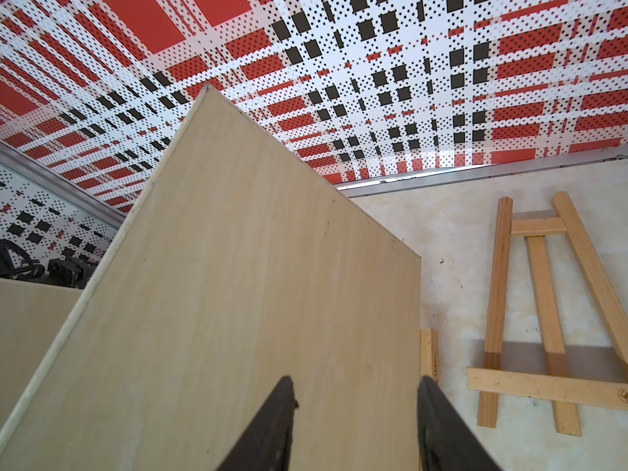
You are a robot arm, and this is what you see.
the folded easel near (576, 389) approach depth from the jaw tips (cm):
12
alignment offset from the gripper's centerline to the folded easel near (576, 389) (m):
0.22 to the right, 0.16 down
